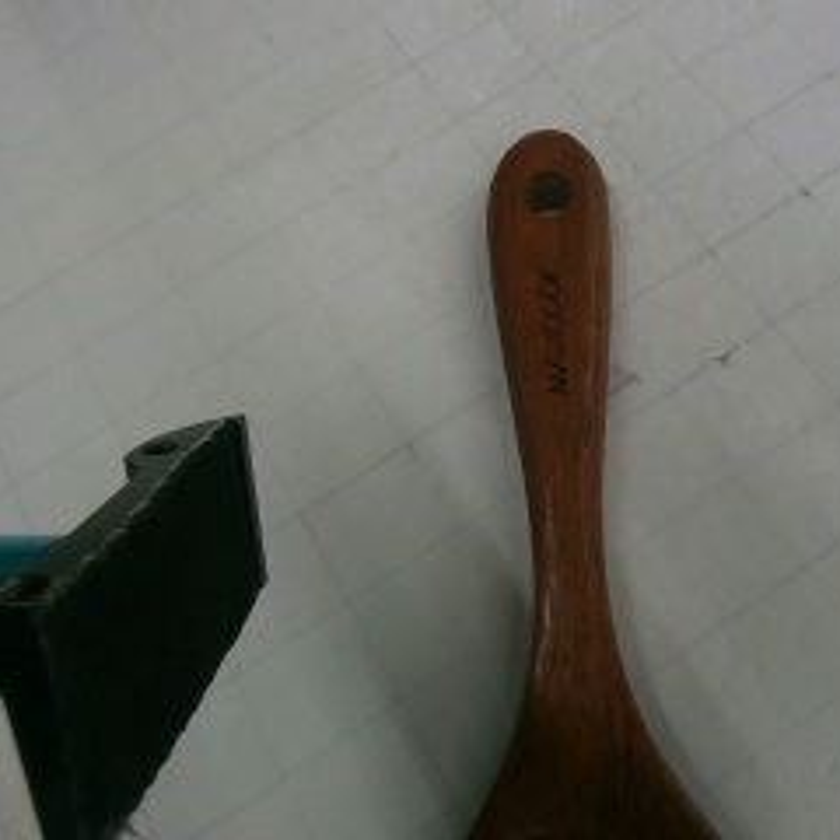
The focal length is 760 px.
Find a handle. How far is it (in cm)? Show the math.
Location: (551, 201)
Edge pixels: (547, 131), (547, 628)
Span in pixels = 628 − 131 = 497 px
Actual span ≈ 9.3 cm
Depth = focal length × actual span ÷ span in pixels = 760 × 9.3 ÷ 497 = 14.2 cm
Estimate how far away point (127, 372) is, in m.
0.158
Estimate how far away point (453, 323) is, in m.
0.153
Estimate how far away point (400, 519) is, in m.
0.141
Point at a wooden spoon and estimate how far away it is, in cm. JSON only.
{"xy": [586, 785], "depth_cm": 11.5}
